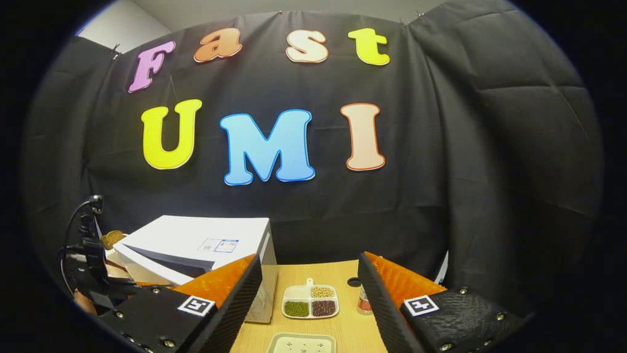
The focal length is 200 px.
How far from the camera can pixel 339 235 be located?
0.710 metres

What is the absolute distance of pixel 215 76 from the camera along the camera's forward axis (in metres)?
0.611

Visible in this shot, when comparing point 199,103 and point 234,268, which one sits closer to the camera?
point 234,268

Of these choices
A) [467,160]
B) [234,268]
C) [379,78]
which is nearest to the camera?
[234,268]

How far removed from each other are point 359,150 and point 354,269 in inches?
19.08

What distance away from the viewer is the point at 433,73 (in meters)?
0.641

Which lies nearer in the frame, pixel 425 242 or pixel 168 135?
pixel 168 135

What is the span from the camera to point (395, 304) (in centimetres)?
7.3

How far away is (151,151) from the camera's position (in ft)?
1.953

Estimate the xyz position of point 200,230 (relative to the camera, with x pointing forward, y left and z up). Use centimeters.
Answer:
(44.5, 30.3, -16.7)

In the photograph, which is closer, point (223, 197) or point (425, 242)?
point (223, 197)

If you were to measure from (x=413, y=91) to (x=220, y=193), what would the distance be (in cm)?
91.1

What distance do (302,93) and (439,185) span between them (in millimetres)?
689

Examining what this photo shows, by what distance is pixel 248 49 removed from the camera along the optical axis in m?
0.618

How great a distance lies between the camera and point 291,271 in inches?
23.28

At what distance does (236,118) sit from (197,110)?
174mm

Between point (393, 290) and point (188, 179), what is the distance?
0.757 m

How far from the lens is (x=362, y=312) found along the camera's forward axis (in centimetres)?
37.0

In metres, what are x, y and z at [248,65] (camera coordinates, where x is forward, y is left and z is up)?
(0.626, 0.254, 0.498)

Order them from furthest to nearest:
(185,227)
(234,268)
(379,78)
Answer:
(379,78) > (185,227) > (234,268)

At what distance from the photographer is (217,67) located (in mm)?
607

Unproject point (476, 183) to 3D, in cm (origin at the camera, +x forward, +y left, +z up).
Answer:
(53.5, -60.2, -3.1)

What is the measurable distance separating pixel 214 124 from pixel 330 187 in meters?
0.504
